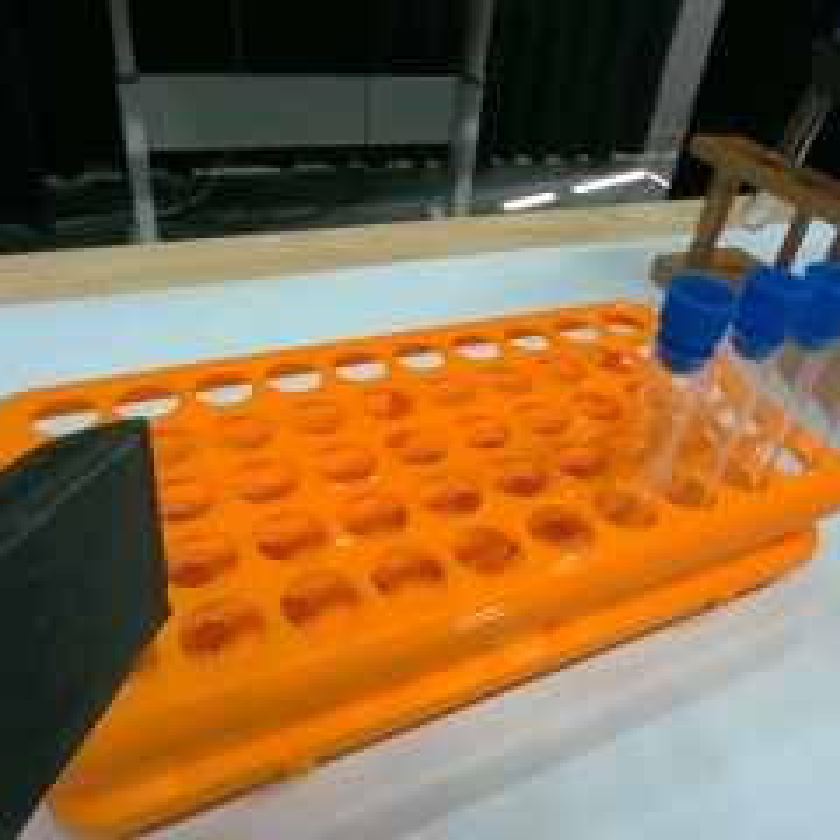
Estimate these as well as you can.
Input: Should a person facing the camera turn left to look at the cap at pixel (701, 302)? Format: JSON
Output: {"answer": "yes"}
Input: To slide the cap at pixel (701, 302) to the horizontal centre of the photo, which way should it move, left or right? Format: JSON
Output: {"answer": "left"}
